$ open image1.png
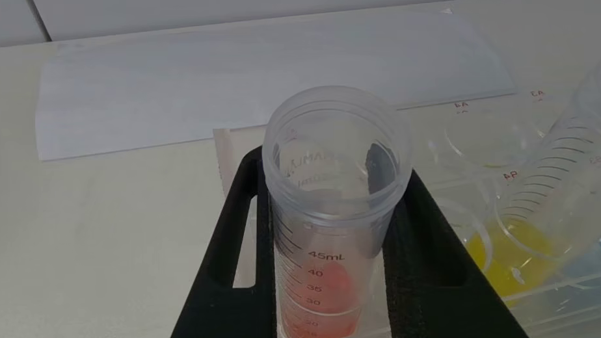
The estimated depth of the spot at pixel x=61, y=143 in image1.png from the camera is 24 centimetres.
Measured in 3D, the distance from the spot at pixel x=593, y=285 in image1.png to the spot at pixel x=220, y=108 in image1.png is 22 centimetres.
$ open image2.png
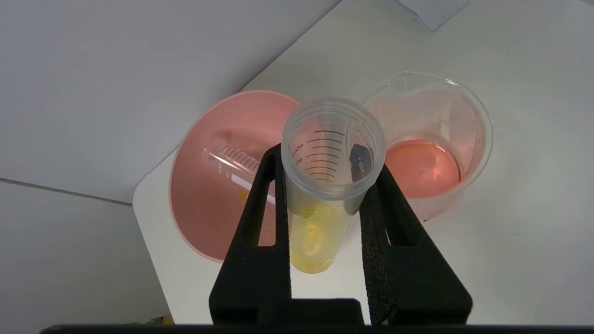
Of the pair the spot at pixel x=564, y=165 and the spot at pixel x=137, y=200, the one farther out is the spot at pixel x=137, y=200.
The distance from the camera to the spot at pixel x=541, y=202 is 23 centimetres.
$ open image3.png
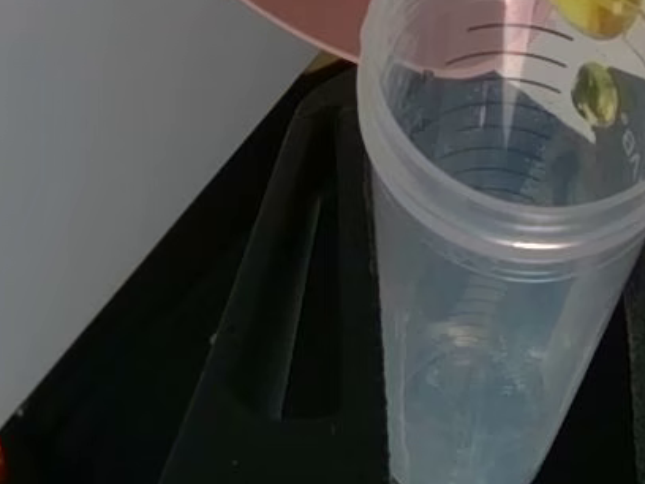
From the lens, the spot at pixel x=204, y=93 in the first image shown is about 27 centimetres away.
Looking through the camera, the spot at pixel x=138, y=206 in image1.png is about 22 centimetres away.
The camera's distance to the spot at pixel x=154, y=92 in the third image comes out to 59 centimetres.
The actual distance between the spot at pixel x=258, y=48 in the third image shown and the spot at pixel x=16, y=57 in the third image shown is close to 26 centimetres.
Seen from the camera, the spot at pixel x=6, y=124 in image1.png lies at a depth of 25 centimetres.
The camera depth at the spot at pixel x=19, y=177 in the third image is 52 centimetres.
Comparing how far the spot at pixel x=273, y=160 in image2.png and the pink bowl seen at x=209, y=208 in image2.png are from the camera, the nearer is the spot at pixel x=273, y=160 in image2.png.
